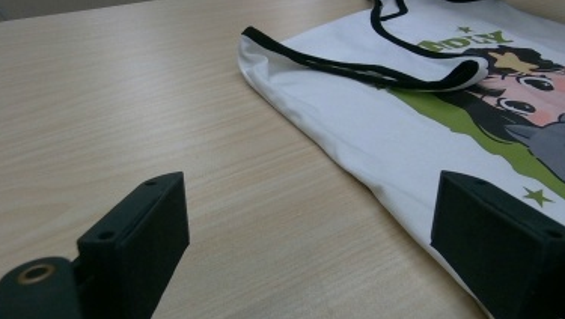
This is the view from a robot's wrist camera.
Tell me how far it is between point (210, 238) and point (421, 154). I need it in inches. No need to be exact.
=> About 5 inches.
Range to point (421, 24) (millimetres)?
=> I'd estimate 346 millimetres.
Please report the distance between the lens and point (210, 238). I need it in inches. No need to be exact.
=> Around 6 inches.
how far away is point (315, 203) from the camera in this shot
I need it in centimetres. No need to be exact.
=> 16 centimetres, roughly.
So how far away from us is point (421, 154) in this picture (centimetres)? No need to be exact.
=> Maybe 19 centimetres.
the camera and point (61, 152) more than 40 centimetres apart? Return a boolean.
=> False
